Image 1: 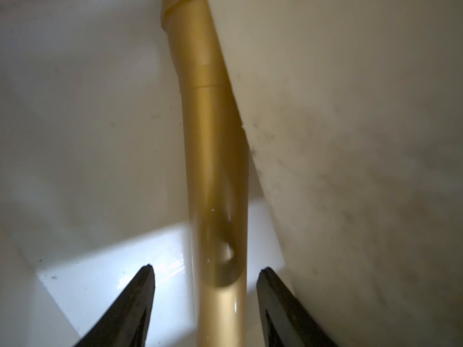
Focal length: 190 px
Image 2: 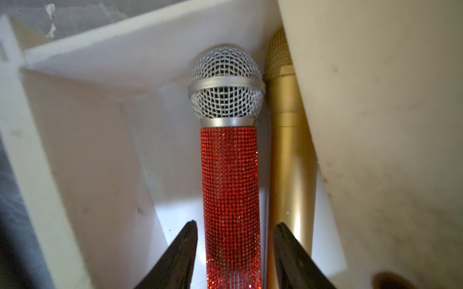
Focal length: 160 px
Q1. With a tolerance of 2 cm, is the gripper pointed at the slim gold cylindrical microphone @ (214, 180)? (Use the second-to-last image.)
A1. no

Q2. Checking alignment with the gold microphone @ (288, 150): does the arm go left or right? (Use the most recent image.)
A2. right

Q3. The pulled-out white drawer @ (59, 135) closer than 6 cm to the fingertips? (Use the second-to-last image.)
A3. no

